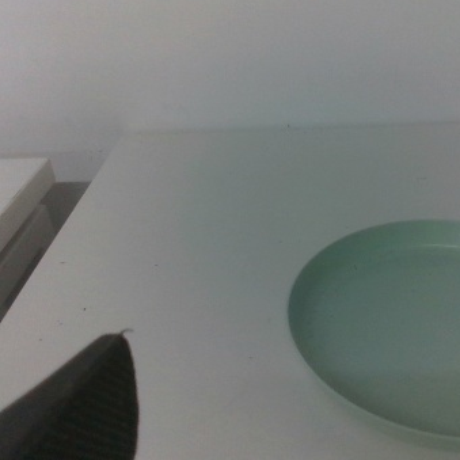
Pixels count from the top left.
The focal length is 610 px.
forward gap from fingertips along the gripper's axis to the mint green bowl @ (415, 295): 0.252 m
left/right shift for the mint green bowl: 0.070 m to the right
